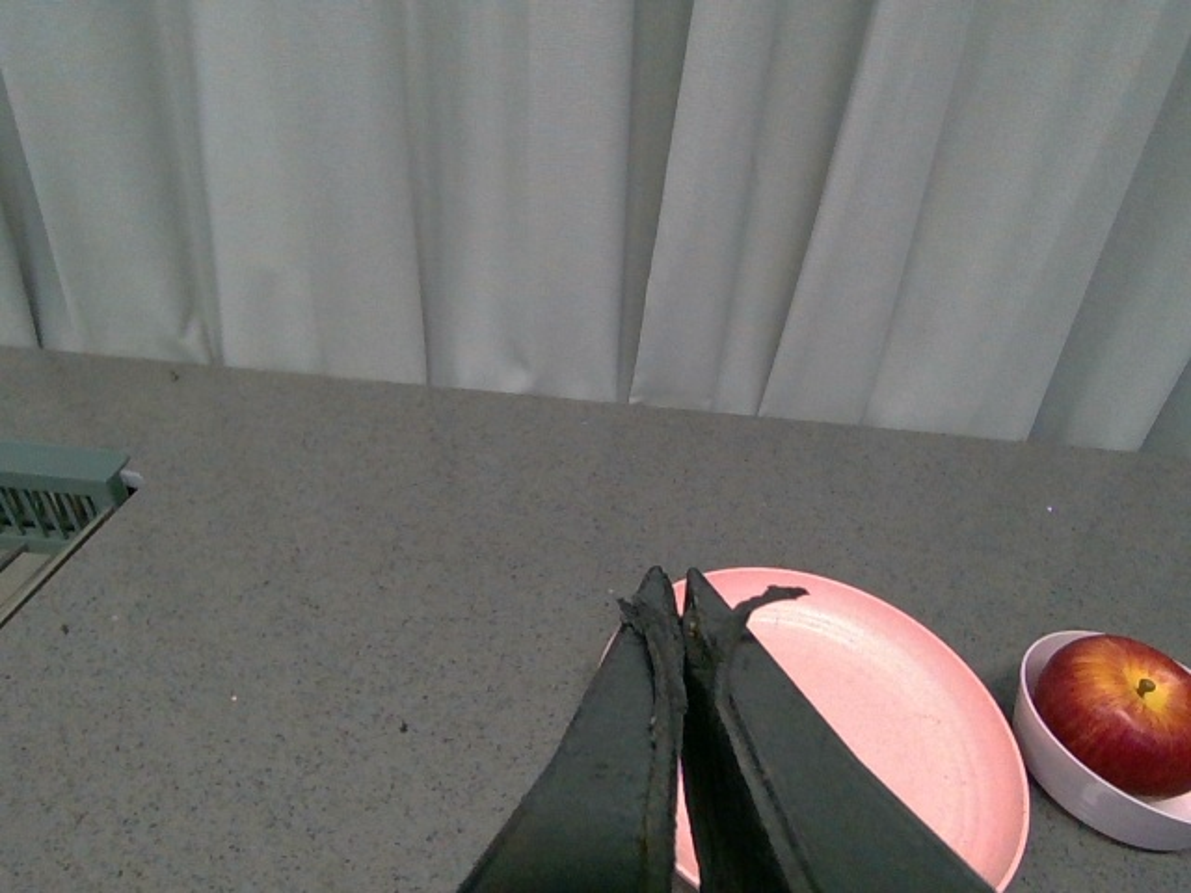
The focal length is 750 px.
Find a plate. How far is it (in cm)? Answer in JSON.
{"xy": [899, 696], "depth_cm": 43.8}
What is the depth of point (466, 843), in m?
0.36
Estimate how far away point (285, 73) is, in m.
0.58
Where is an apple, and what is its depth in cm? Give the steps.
Pixel: (1110, 696)
Edges: (1111, 635), (1111, 784)
Size in pixels = 784 - 635 = 149 px
True size ≈ 7.6 cm
Depth = focal length · true size / size in pixels = 750 · 7.6 / 149 = 38.3 cm
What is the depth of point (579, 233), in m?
0.64
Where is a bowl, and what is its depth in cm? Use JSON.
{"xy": [1147, 823], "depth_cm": 35.7}
